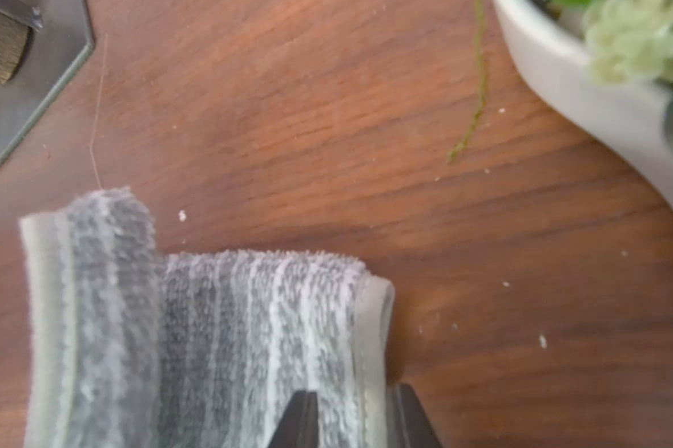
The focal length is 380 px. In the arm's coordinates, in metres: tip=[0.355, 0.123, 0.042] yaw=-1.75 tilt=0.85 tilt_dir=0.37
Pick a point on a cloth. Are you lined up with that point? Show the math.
Cloth: pixel (192, 361)
Spot straight below the gripper: (361, 397)
Gap right in the picture ~ -0.059 m
Gap up in the picture ~ 0.005 m
Picture right, in the arm's axes = (cos(yaw), sin(yaw)) = (cos(-1.75), sin(-1.75)) = (-0.178, -0.984)
Picture up, in the arm's axes = (-sin(yaw), cos(yaw)) = (0.984, -0.178)
Move = gap right * picture right + gap up * picture up = -0.059 * (-0.178, -0.984) + 0.005 * (0.984, -0.178) = (0.015, 0.057) m
Goal = tip + move = (0.355, 0.123) + (0.015, 0.057) = (0.370, 0.180) m
Length of the move = sqrt(0.015**2 + 0.057**2) = 0.059 m
Lined up (within 0.02 m)? 0.059 >= 0.02, so no
